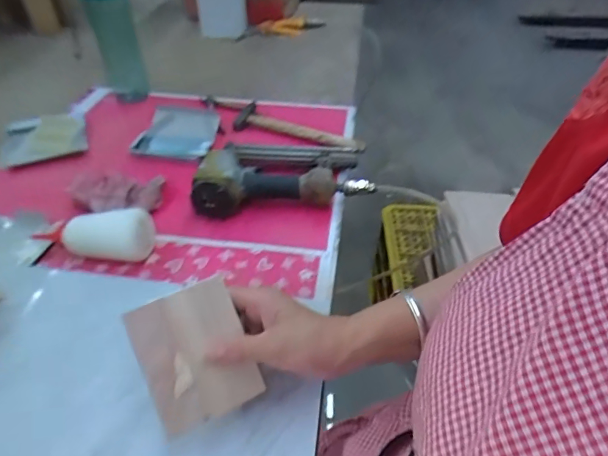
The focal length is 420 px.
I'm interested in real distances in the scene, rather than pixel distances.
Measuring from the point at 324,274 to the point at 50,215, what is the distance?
0.51 meters

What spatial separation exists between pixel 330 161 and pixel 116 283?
348mm

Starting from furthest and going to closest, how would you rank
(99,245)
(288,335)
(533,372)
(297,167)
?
(297,167) → (99,245) → (288,335) → (533,372)

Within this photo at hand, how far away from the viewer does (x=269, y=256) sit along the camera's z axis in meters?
0.54

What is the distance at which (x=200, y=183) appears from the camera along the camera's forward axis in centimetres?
55.9

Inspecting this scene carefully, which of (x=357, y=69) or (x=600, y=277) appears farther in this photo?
(x=357, y=69)

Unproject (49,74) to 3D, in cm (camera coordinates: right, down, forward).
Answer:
(-65.3, -39.4, 107.5)

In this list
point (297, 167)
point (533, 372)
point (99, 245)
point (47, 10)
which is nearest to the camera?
point (533, 372)

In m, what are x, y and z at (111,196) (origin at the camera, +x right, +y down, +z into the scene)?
(-0.267, -0.044, 0.583)

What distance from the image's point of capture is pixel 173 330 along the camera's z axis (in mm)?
351

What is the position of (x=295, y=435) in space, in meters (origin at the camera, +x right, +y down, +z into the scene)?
(-0.007, 0.177, 0.359)

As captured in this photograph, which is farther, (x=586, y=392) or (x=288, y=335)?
(x=288, y=335)

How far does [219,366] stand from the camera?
353mm

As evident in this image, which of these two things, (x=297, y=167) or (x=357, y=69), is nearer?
(x=297, y=167)

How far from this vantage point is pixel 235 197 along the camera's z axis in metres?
0.57

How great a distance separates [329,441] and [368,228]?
99.4cm

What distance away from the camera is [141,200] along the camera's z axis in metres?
0.60

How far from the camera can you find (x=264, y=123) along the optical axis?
0.77m

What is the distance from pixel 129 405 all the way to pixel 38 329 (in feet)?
0.48

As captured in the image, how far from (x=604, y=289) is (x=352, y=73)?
1.32 m

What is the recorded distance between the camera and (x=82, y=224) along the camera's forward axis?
0.52 m

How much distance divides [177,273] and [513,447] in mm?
430

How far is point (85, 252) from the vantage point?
521 mm
